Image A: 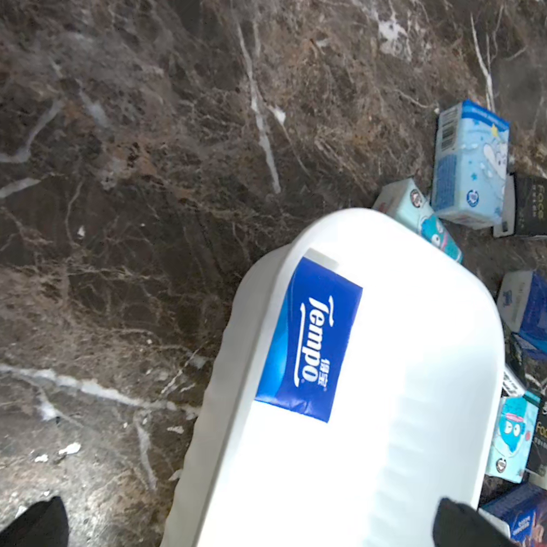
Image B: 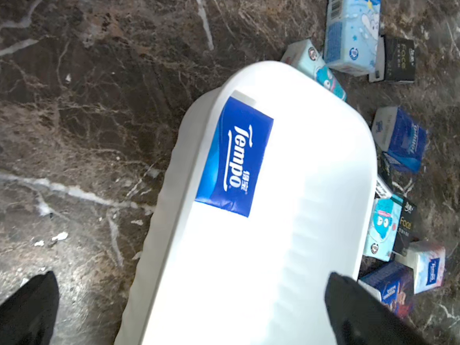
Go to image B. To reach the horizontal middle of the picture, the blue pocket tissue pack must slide left.
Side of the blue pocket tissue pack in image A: right.
